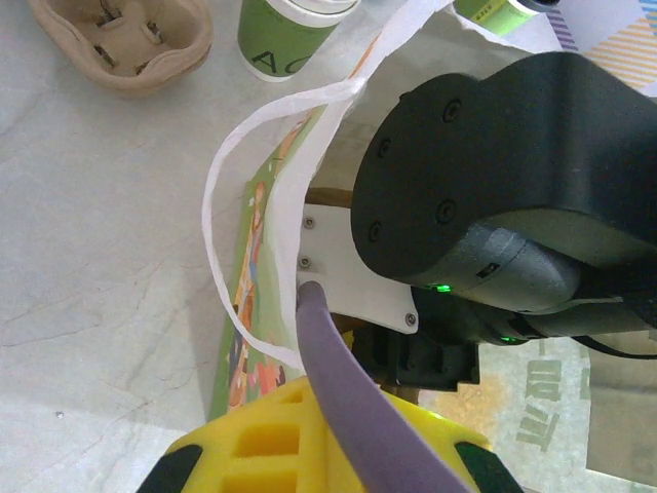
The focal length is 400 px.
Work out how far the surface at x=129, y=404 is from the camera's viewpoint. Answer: 290 millimetres
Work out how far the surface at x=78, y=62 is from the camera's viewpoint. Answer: 265 millimetres
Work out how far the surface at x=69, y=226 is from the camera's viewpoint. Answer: 293 millimetres
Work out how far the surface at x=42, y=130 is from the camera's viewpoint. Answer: 296 millimetres
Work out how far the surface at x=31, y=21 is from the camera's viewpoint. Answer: 305 millimetres
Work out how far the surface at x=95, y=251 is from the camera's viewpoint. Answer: 297 millimetres
